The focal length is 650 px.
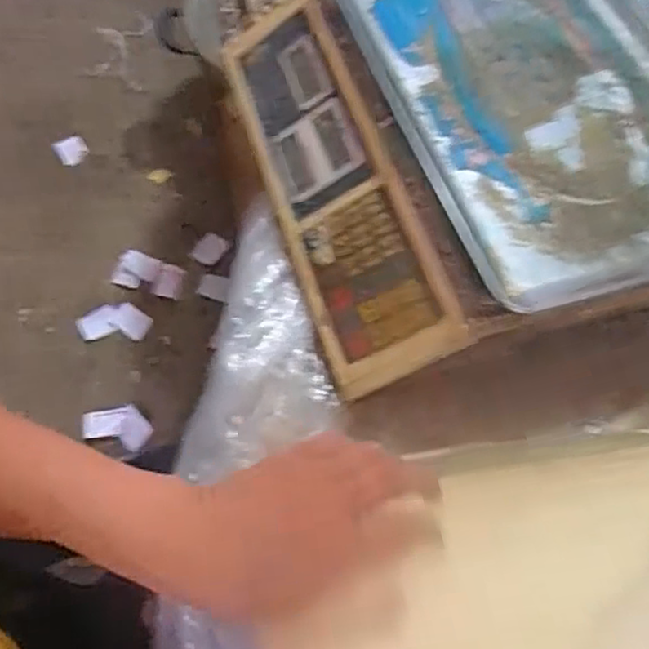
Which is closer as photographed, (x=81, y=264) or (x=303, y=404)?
(x=303, y=404)

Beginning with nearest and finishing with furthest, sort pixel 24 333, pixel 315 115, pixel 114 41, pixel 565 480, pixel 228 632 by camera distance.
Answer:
pixel 228 632
pixel 565 480
pixel 315 115
pixel 24 333
pixel 114 41

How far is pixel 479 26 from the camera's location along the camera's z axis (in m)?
0.50

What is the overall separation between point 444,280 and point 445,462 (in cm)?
11.6

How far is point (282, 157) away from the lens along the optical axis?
0.51m

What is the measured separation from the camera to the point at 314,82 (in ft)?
1.66

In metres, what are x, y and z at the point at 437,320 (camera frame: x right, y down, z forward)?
(0.069, -0.006, 0.431)

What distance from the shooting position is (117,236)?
102.4 cm

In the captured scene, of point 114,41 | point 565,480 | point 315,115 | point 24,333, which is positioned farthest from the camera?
point 114,41

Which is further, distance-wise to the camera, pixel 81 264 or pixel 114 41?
pixel 114 41

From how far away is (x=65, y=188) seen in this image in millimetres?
1062

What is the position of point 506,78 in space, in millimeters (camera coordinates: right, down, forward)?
(134, -187, 486)

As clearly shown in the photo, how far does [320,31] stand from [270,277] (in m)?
0.20

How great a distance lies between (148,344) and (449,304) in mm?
636

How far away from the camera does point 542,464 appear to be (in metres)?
0.45

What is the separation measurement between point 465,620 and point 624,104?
0.37 meters

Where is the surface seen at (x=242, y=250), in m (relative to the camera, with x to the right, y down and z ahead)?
(-0.067, -0.062, 0.506)

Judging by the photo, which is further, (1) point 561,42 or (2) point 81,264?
(2) point 81,264

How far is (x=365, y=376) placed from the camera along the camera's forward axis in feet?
1.49

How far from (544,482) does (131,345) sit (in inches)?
26.40

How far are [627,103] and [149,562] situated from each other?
44.4 centimetres

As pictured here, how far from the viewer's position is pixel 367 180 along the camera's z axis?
46.9 centimetres

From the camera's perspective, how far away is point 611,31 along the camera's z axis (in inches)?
20.65
